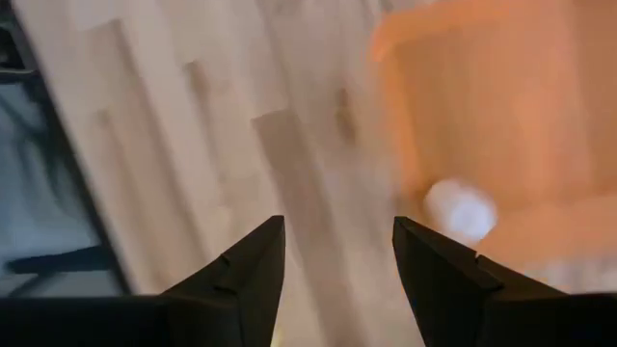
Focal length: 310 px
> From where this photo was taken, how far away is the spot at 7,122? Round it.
About 0.28 metres
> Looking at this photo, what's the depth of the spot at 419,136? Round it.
About 0.23 metres
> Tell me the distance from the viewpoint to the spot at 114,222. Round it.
About 0.28 metres
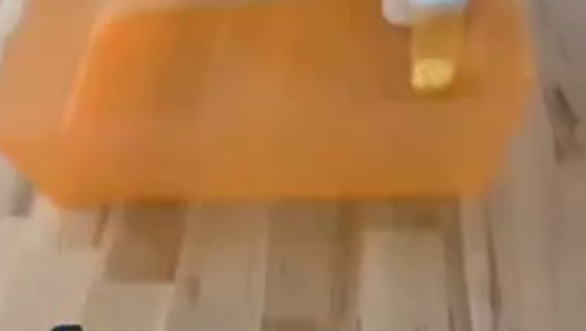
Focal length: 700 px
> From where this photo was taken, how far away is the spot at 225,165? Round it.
About 0.34 metres
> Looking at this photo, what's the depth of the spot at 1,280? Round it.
About 0.35 metres
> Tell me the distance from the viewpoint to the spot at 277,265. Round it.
About 0.34 metres
